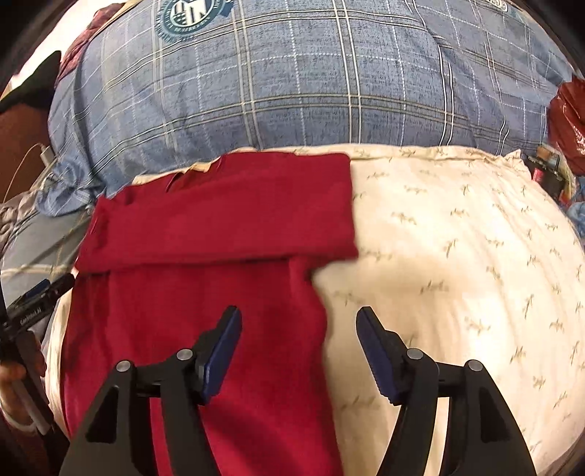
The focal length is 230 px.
<question>is the surface at 338,406 closer than 73 mm to the camera
Write 1 for yes and 0 for no.</question>
<answer>0</answer>
<question>Give me the range from the camera to the surface at 238,347. Reply in plain English.</question>
<answer>Roughly 138 mm.</answer>
<question>distance camera the surface at 254,181
Reply in plain English.</question>
<answer>225 mm from the camera.</answer>
<question>I want to know how far the surface at 163,397 is from the camera. Reply in plain English.</question>
<answer>About 49 mm from the camera.</answer>
<question>Is the surface at 299,407 at less than 260 mm from the camera? Write 1 for yes and 0 for no.</question>
<answer>1</answer>
<question>Tell me how far into the scene the surface at 419,105 sits, measured from the camera. Reply in plain English.</question>
<answer>Approximately 243 mm.</answer>
<question>What's the camera's distance to the surface at 198,360? Reply in plain English.</question>
<answer>I'd estimate 70 mm.</answer>
